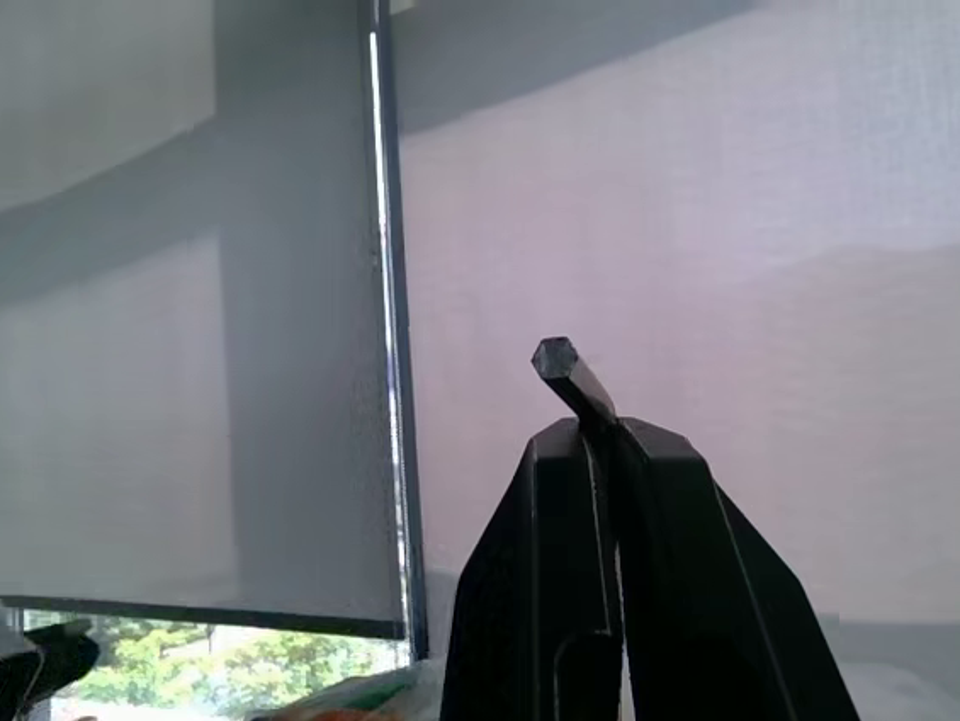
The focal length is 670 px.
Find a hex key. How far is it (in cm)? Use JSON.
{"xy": [568, 376], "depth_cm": 8.1}
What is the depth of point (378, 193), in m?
0.794
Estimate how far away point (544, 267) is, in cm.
70.4
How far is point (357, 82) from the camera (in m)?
0.800
